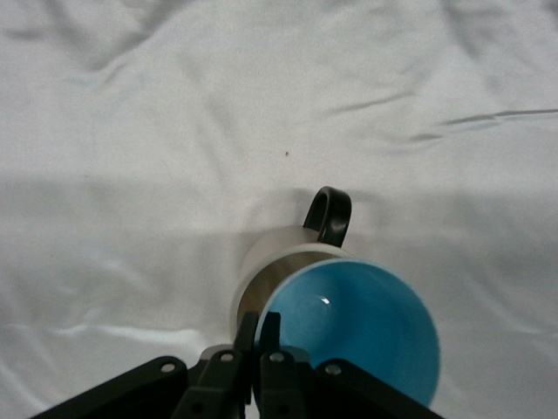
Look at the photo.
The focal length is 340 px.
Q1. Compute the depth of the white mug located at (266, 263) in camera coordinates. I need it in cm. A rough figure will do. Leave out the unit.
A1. 20

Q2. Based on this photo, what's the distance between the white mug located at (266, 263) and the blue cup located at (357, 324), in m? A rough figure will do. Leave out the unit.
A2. 0.06

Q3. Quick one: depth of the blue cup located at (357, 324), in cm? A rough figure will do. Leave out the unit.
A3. 20

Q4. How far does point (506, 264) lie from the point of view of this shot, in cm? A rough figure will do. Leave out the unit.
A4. 30

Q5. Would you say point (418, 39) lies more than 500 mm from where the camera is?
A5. No

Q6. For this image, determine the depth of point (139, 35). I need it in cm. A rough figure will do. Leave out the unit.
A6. 25

